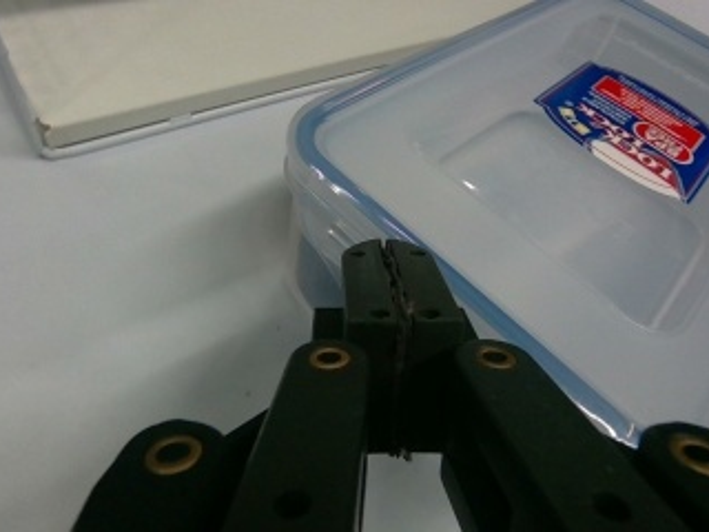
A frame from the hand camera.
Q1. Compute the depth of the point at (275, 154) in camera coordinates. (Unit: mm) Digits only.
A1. 211

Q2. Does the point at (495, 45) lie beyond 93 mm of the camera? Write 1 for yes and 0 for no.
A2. 1

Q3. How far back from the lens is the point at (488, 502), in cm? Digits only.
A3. 7

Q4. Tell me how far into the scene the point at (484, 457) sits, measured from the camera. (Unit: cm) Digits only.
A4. 7

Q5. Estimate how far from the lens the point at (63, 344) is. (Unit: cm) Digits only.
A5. 15

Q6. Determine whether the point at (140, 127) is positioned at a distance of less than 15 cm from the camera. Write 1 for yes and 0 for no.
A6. 0

